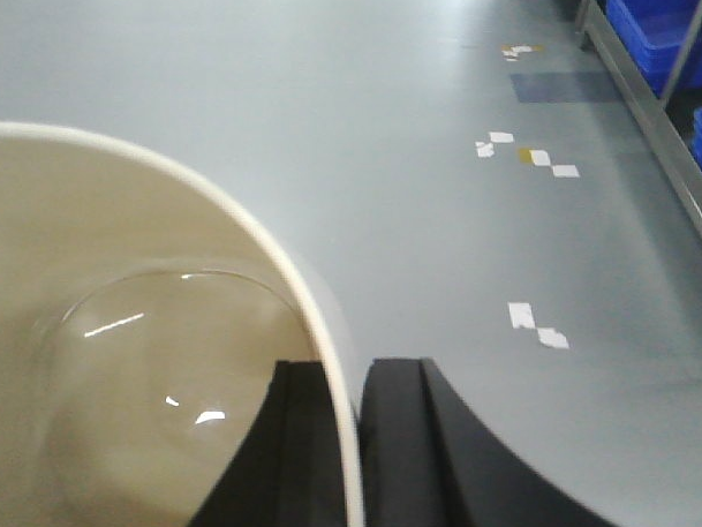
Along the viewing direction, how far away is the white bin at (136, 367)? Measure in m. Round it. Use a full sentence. The camera is separated from the white bin at (136, 367) by 0.20 m.
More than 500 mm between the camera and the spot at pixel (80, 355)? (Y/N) N
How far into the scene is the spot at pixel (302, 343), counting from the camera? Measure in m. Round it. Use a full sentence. The camera is separated from the spot at pixel (302, 343) by 0.20 m.
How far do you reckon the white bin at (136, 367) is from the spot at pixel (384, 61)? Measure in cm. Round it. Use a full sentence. A straight line from the white bin at (136, 367) to the spot at pixel (384, 61) would be 200 cm long.
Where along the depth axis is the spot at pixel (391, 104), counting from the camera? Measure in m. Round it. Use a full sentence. Looking through the camera, the spot at pixel (391, 104) is about 1.72 m away.
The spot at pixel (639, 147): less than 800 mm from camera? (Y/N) N
